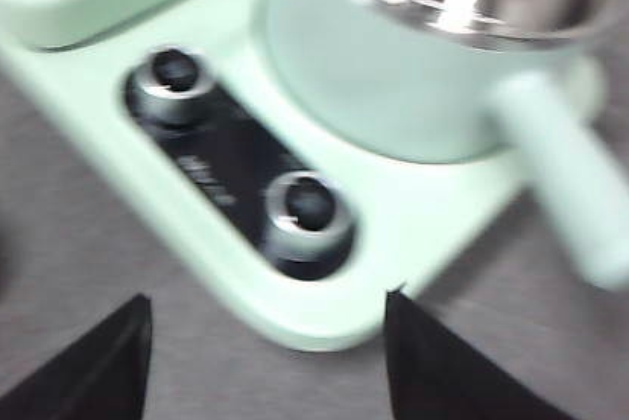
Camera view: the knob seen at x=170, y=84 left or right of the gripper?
left
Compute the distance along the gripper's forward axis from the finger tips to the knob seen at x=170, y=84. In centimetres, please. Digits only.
18.7
